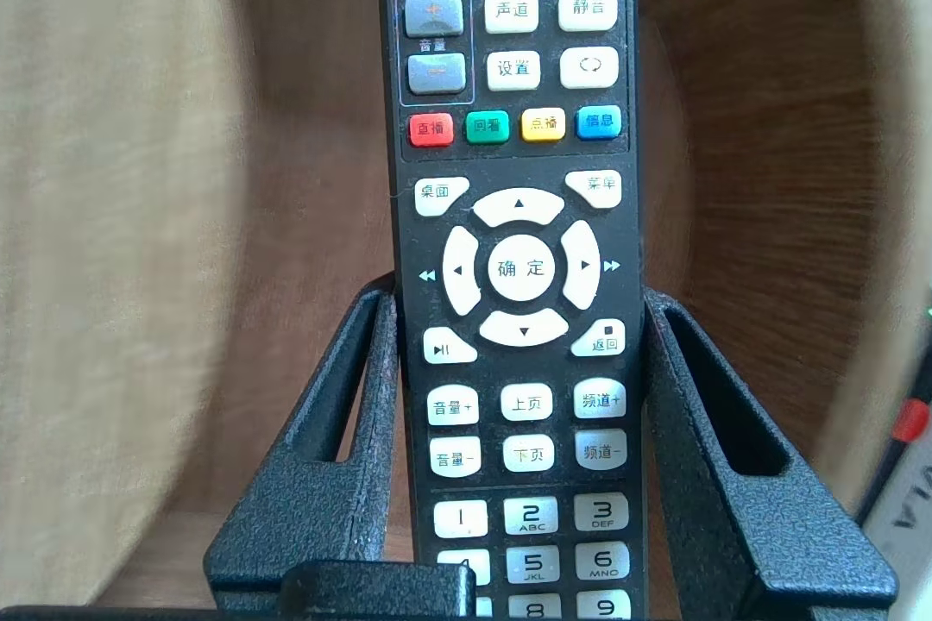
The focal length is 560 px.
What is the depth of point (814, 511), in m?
0.069
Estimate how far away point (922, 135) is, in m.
0.159
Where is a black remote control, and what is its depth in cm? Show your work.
Position in the image: (516, 260)
Edges: (399, 311), (642, 305)
Size in the image = √((642 − 399)² + (311 − 305)²) = 243 px
Physical size ≈ 4.5 cm
Distance = focal length × physical size / size in the image = 560 × 4.5 / 243 = 10.4 cm
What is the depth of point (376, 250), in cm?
25.6
